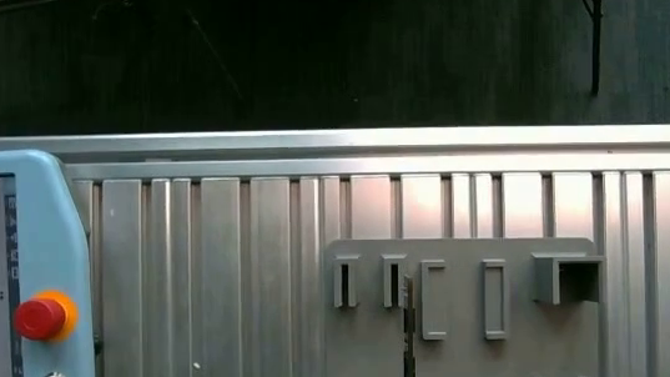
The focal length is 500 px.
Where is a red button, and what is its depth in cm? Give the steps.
Position in the image: (41, 317)
Endpoints: (40, 298), (40, 340)
Span in pixels = 340 - 298 = 42 px
Physical span ≈ 2.8 cm
Distance = focal length · physical span / span in pixels = 500 · 2.8 / 42 = 33.3 cm
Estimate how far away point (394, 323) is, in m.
0.38
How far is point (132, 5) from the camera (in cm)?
113.1
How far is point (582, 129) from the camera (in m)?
0.39
